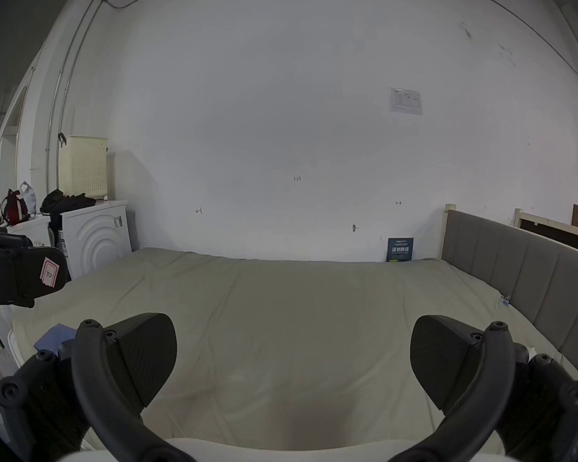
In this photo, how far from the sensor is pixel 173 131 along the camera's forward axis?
119.0 cm

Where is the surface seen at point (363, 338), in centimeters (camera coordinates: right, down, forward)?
(21.8, 32.2, 54.8)

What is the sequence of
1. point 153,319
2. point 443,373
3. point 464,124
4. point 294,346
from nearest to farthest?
point 443,373
point 153,319
point 294,346
point 464,124

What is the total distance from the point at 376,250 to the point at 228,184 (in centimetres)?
99.5

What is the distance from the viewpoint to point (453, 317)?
548mm

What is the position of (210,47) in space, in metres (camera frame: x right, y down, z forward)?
(-0.559, -1.255, 1.005)

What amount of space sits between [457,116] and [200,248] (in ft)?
6.45

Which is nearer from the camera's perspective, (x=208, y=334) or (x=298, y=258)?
(x=208, y=334)

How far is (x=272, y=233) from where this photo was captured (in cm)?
126.6

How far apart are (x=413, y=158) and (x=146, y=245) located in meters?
1.99

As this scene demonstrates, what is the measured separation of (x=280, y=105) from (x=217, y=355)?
4.049 ft

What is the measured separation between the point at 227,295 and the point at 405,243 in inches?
41.69

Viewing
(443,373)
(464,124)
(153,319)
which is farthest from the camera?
(464,124)

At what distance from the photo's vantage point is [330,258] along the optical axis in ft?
4.13

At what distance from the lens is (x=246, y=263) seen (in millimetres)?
1132

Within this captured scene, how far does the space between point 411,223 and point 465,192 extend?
1.554 ft

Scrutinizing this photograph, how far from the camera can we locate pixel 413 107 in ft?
3.23

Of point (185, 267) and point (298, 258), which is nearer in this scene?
point (185, 267)

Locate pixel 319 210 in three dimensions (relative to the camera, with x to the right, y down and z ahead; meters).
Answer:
(0.178, -0.118, 1.204)

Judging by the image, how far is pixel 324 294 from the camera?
81.6cm

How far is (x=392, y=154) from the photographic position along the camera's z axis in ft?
3.54

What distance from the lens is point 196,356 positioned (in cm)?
47.2

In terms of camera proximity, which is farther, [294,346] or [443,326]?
[294,346]
